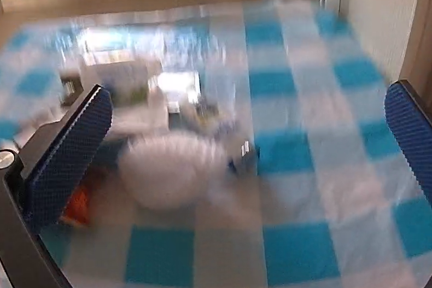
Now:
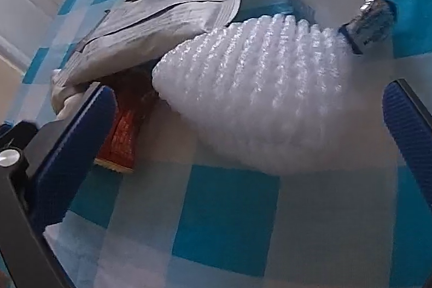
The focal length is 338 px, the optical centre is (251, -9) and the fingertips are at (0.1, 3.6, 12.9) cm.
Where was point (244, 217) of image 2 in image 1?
[174, 255]
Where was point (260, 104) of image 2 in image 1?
[182, 185]
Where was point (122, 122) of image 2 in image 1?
[79, 190]
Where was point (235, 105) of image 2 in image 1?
[166, 184]
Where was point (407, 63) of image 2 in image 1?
[264, 179]
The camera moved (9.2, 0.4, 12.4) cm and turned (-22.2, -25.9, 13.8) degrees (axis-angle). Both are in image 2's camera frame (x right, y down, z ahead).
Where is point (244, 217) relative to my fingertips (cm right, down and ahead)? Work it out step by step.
Same point in image 1: (174, 255)
Lens distortion: too large to triangulate
Depth ≈ 13.9 cm
Right of the camera ≈ -0.4 cm
Down from the camera ≈ 11.1 cm
Offset = (right, down, depth) − fingertips = (-0.4, 11.1, 13.9) − (0.1, 3.6, 12.9) = (-0.5, 7.5, 1.0) cm
Would the fingertips close on that exact spot? no
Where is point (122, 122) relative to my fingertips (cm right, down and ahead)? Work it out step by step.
Same point in image 1: (79, 190)
Lens distortion: too large to triangulate
Depth ≈ 19.2 cm
Right of the camera ≈ -8.2 cm
Down from the camera ≈ 8.3 cm
Offset = (right, down, depth) − fingertips = (-8.2, 8.3, 19.2) − (0.1, 3.6, 12.9) = (-8.3, 4.7, 6.3) cm
Would the fingertips close on that exact spot? no
